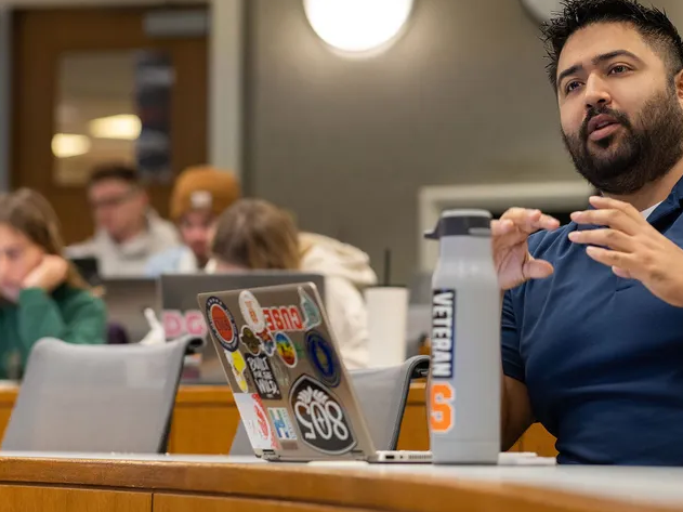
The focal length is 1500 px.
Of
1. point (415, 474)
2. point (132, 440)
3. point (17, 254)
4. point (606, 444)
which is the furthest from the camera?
point (17, 254)

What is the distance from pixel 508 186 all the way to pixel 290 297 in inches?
200

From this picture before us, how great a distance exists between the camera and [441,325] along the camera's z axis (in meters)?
1.46

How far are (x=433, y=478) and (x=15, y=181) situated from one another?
6.52m

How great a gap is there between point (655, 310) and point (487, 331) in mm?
381

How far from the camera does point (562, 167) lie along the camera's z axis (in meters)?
6.57

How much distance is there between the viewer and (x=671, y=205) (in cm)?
189

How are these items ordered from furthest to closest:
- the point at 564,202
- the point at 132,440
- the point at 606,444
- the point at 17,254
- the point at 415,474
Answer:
the point at 564,202 → the point at 17,254 → the point at 132,440 → the point at 606,444 → the point at 415,474

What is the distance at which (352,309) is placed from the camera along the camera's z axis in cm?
386

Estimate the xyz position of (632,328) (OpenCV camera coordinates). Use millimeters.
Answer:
(346, 86, 1774)

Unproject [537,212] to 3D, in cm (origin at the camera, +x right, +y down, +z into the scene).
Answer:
(22, -5, 164)

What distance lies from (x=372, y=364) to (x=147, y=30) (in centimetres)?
433

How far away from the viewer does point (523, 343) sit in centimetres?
193

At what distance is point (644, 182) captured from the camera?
1949 millimetres

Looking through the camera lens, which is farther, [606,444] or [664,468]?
[606,444]

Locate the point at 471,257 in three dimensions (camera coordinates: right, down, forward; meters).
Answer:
(0.13, 0.00, 1.48)

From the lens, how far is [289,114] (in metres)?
6.95

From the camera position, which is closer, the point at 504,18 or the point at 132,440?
the point at 132,440

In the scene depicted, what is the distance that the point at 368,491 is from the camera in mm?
1267

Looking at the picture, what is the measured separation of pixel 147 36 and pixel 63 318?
309 centimetres

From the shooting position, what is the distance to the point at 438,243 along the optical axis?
59.5 inches

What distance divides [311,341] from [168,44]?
587cm

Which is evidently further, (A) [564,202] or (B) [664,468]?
(A) [564,202]
